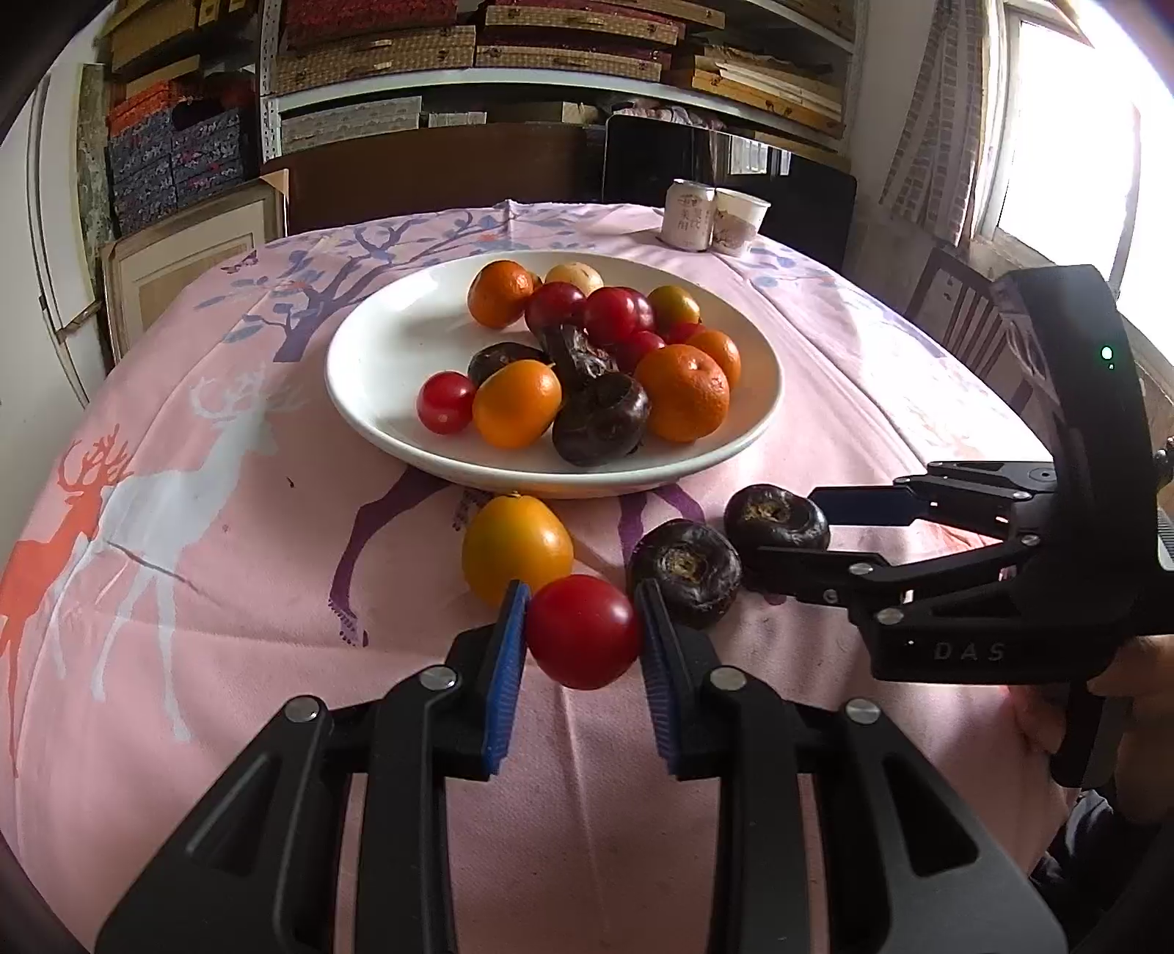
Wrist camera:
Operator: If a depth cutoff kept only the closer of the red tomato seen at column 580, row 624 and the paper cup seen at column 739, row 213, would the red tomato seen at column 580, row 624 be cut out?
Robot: no
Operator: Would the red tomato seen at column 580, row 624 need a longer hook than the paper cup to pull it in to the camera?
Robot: no
